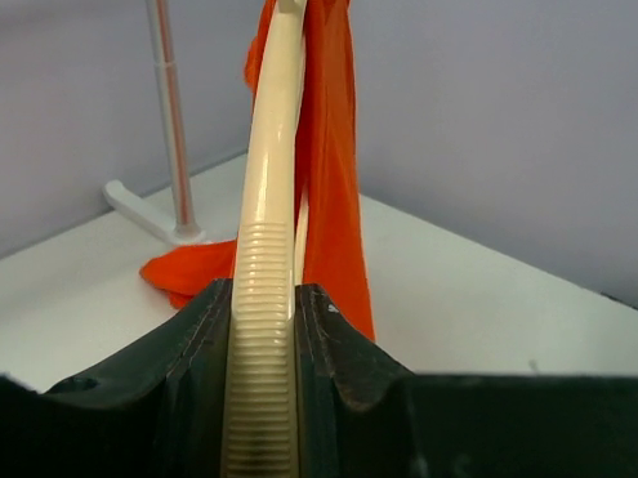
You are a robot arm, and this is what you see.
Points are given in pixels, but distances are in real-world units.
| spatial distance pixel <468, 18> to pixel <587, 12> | 141 mm |
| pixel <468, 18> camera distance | 681 mm |
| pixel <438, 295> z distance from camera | 648 mm |
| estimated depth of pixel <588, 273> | 731 mm |
